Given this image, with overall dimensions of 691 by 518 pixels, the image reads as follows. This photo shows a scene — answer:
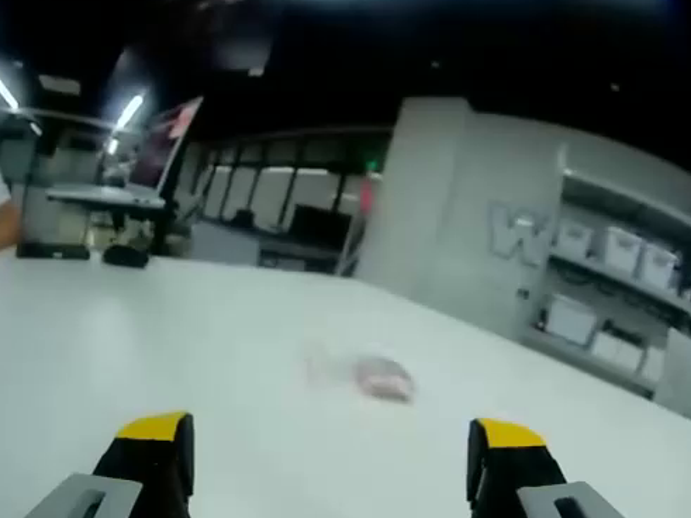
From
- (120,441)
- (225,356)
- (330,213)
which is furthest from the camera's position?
(330,213)

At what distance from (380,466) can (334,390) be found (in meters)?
0.112

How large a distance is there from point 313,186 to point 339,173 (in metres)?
0.444

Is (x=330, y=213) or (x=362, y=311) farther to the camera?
(x=330, y=213)

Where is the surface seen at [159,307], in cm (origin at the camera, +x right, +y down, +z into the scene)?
(-24.6, 6.1, 33.9)

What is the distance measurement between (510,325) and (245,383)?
2502 millimetres

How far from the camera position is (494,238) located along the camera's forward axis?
94.74 inches

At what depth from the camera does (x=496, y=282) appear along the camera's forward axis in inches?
92.32

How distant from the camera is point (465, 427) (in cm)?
27.0

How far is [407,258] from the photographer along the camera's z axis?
2.666 metres

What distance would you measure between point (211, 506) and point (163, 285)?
40.5 centimetres

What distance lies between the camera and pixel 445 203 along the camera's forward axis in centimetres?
255.7

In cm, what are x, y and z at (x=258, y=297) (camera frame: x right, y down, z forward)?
(-16.3, 7.2, 54.0)

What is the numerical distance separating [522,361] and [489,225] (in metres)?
2.065

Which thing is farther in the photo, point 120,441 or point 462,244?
point 462,244

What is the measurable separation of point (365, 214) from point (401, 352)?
247.2 centimetres

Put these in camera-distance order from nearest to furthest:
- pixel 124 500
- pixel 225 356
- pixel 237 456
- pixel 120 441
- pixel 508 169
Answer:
pixel 124 500 → pixel 120 441 → pixel 237 456 → pixel 225 356 → pixel 508 169

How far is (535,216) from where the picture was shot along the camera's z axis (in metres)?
2.235

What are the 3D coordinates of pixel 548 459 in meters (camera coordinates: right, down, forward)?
(0.067, 0.061, 0.062)

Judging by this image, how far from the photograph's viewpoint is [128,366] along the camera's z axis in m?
0.195

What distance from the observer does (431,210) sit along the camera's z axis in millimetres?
2613

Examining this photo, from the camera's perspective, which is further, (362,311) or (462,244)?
(462,244)

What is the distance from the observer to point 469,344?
2.169 ft
